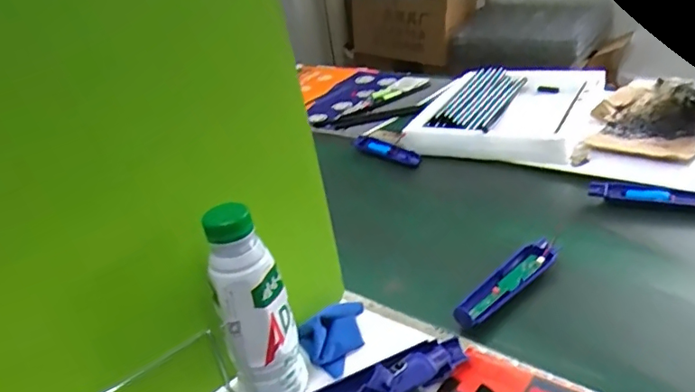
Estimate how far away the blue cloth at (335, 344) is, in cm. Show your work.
Opposite edges: (336, 303), (335, 378)
Actual size: about 8.1 cm
Size in pixels = sqrt((336 - 335)^2 + (378 - 303)^2) = 75 px
Focal length: about 540 px
Depth = focal length * actual size / size in pixels = 540 * 8.1 / 75 = 58.3 cm
